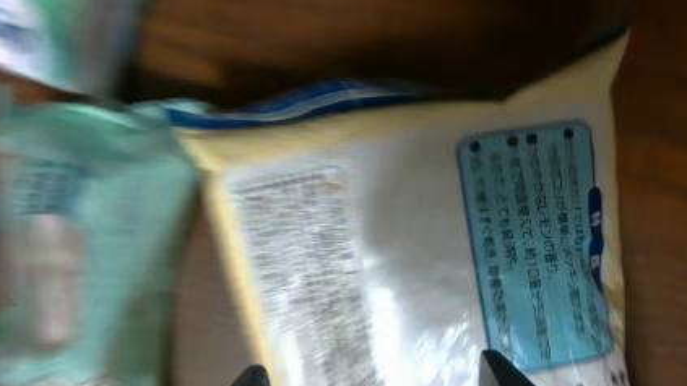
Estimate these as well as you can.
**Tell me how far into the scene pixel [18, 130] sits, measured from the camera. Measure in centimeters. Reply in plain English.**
Looking through the camera, pixel [18, 130] is about 17.1 cm away.

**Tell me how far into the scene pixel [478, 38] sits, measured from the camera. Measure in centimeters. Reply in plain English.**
Looking through the camera, pixel [478, 38] is about 17.2 cm away.

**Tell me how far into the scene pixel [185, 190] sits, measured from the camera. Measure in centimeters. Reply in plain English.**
Looking through the camera, pixel [185, 190] is about 17.8 cm away.

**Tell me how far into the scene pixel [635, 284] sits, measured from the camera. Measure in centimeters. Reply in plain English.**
Looking through the camera, pixel [635, 284] is about 17.1 cm away.

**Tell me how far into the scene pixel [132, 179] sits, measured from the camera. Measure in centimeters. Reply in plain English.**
Looking through the camera, pixel [132, 179] is about 16.9 cm away.

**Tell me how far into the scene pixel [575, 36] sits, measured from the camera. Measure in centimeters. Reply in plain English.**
Looking through the camera, pixel [575, 36] is about 16.6 cm away.

